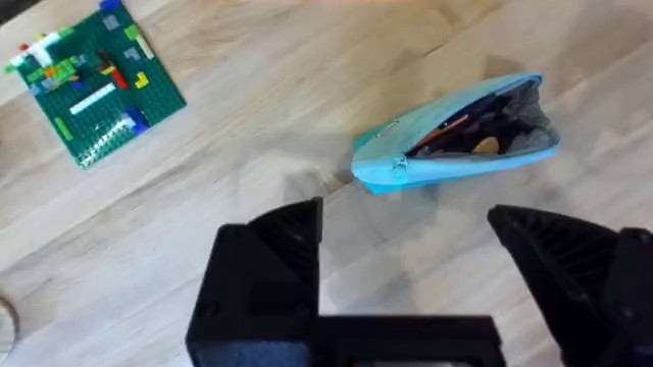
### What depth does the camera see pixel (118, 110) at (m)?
0.482 m

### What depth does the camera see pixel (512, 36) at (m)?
0.488 m

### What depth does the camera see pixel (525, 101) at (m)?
0.453 m

